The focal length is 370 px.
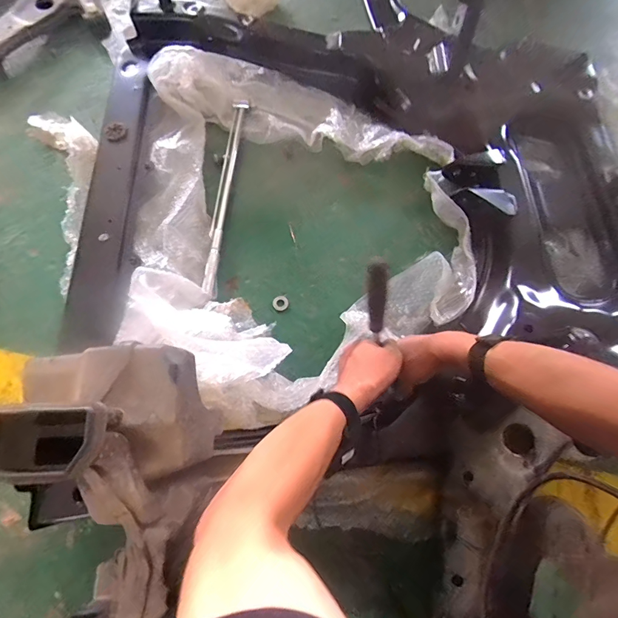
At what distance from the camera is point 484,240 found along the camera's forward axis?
2.439ft

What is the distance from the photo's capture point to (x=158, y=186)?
73.7cm

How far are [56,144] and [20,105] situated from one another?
23.0 cm

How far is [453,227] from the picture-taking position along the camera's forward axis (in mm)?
720

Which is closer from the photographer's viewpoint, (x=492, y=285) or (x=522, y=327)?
(x=522, y=327)

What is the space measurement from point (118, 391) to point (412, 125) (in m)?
0.858

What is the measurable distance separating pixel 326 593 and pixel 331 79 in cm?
93.3

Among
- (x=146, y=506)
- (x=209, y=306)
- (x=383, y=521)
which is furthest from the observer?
(x=209, y=306)

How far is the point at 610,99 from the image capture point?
2.593 feet

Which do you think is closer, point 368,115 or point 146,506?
point 146,506

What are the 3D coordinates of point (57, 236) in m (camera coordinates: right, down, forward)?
(-0.499, -0.144, 0.736)

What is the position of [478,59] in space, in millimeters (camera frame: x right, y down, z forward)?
(377, -555, 824)

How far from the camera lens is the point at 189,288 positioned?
2.165 ft

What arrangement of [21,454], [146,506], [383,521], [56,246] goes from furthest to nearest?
[56,246] → [383,521] → [146,506] → [21,454]

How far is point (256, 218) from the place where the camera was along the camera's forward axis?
0.764 m

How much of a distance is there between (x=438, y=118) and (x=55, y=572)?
1.086 meters

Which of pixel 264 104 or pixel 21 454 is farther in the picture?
pixel 264 104

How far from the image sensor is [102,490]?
1.071 feet

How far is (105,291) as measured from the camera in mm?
646

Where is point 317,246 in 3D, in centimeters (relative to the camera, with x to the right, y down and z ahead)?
(1.7, -12.2, 72.3)

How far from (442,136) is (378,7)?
0.362m

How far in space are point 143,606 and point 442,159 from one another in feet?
2.774

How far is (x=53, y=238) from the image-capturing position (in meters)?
0.736
